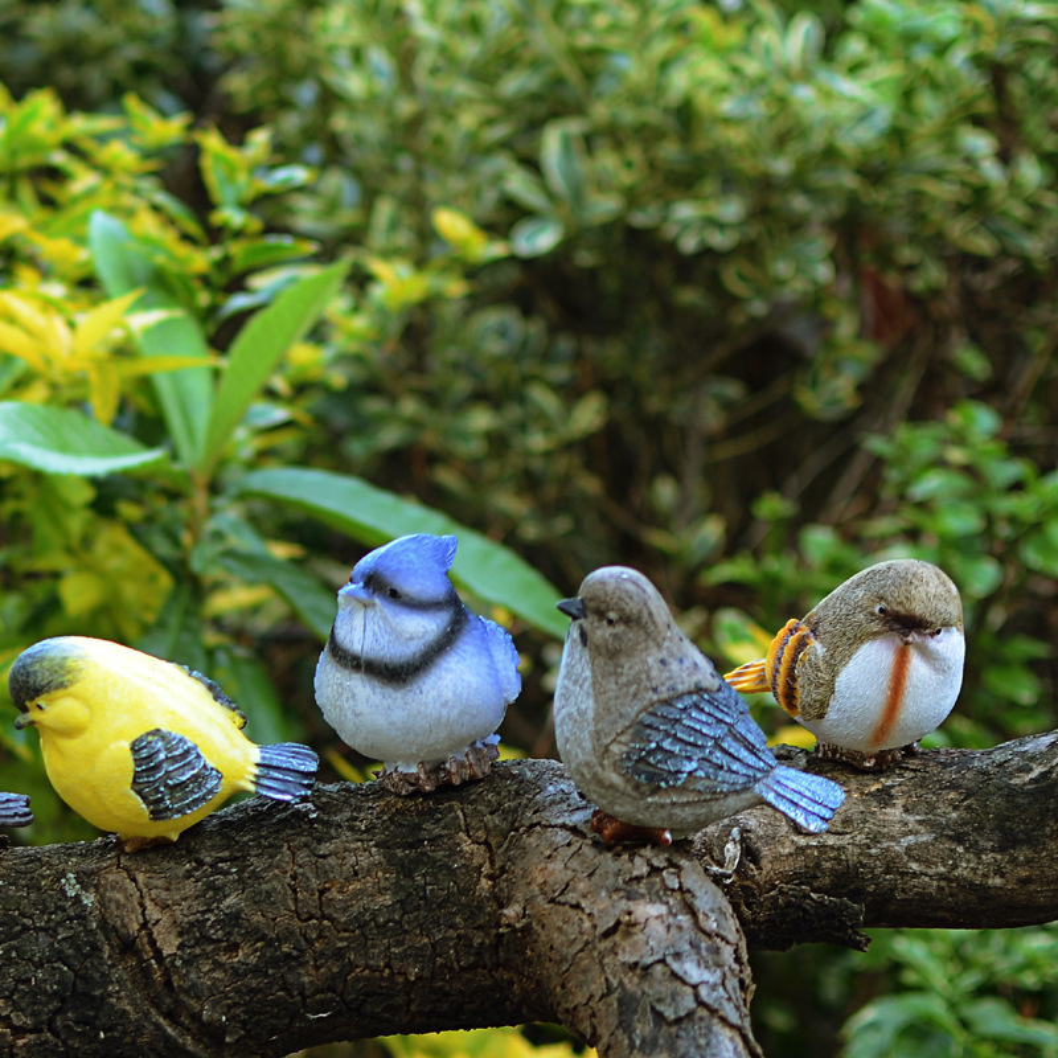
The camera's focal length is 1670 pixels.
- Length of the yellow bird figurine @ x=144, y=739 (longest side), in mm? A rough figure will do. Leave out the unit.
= 94
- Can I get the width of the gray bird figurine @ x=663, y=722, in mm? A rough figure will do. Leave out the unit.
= 51
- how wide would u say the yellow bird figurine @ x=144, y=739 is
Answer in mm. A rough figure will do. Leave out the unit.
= 53
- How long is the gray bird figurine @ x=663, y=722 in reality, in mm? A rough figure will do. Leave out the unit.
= 97
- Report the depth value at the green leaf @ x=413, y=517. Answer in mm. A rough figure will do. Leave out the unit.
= 691
